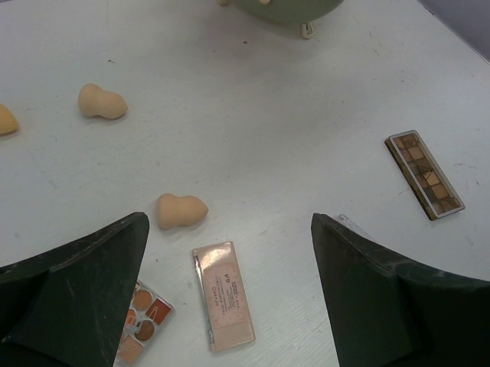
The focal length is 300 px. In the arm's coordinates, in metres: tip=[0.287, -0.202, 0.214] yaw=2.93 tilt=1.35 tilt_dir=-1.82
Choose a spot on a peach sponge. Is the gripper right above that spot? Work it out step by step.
Peach sponge: at (181, 211)
Where the gripper would land: (206, 281)
Gap right in the image ≈ -0.032 m
Gap up in the image ≈ 0.068 m
Image right, in the arm's axes = (cos(yaw), sin(yaw)) = (cos(2.93), sin(2.93)) = (-0.978, 0.210)
Image up, in the arm's axes = (-sin(yaw), cos(yaw)) = (-0.210, -0.978)
Move = gap right × image right + gap up × image up = -0.032 × (-0.978, 0.210) + 0.068 × (-0.210, -0.978) = (0.017, -0.073) m
Target = tip + move = (0.287, -0.202) + (0.017, -0.073) = (0.304, -0.275) m
Length of the move = √(0.017² + (-0.073)²) = 0.075 m
Lined up (within 0.02 m)? 0.075 ≥ 0.02, so no
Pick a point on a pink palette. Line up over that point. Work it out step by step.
Pink palette: at (223, 295)
Where the gripper would land: (206, 281)
Gap right in the image ≈ 0.017 m
Gap up in the image ≈ -0.014 m
Image right, in the arm's axes = (cos(yaw), sin(yaw)) = (cos(2.93), sin(2.93)) = (-0.978, 0.210)
Image up, in the arm's axes = (-sin(yaw), cos(yaw)) = (-0.210, -0.978)
Move = gap right × image right + gap up × image up = 0.017 × (-0.978, 0.210) + (-0.014) × (-0.210, -0.978) = (-0.014, 0.017) m
Target = tip + move = (0.287, -0.202) + (-0.014, 0.017) = (0.273, -0.185) m
Length of the move = √((-0.014)² + 0.017²) = 0.022 m
Lined up to begin with (within 0.02 m)? 0.022 ≥ 0.02, so no
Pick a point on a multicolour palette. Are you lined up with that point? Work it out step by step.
Multicolour palette: at (142, 321)
Where the gripper would land: (206, 281)
Gap right in the image ≈ -0.062 m
Gap up in the image ≈ -0.039 m
Image right, in the arm's axes = (cos(yaw), sin(yaw)) = (cos(2.93), sin(2.93)) = (-0.978, 0.210)
Image up, in the arm's axes = (-sin(yaw), cos(yaw)) = (-0.210, -0.978)
Move = gap right × image right + gap up × image up = -0.062 × (-0.978, 0.210) + (-0.039) × (-0.210, -0.978) = (0.069, 0.025) m
Target = tip + move = (0.287, -0.202) + (0.069, 0.025) = (0.356, -0.177) m
Length of the move = √(0.069² + 0.025²) = 0.073 m
Lined up (within 0.02 m)? 0.073 ≥ 0.02, so no
